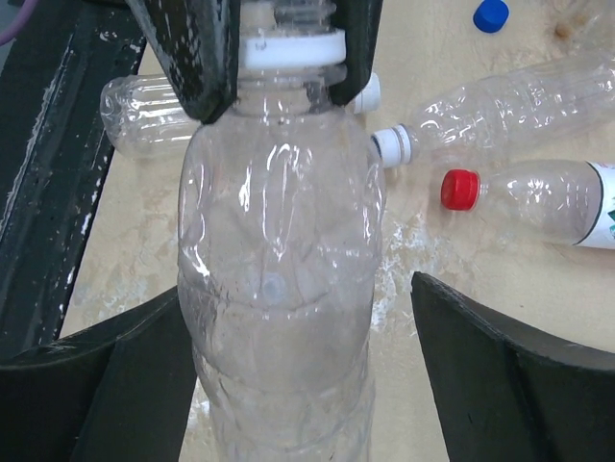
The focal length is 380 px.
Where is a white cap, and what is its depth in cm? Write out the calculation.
Position in the image: (394, 143)
Edge pixels: (388, 129), (399, 165)
Apparent span = √((399 − 388)² + (165 − 129)²) = 38 px
Real span ≈ 2.9 cm
Depth = focal length × real span / apparent span = 380 × 2.9 / 38 = 29.0 cm
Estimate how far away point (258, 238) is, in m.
0.083
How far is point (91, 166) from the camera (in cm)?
31.7
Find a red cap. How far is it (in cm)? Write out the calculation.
Position in the image: (459, 183)
Edge pixels: (460, 169), (460, 210)
Apparent span = 210 − 169 = 41 px
Real span ≈ 3.1 cm
Depth = focal length × real span / apparent span = 380 × 3.1 / 41 = 28.7 cm
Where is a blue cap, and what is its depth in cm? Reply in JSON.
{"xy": [490, 16], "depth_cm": 35.5}
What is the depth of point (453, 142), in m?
0.289
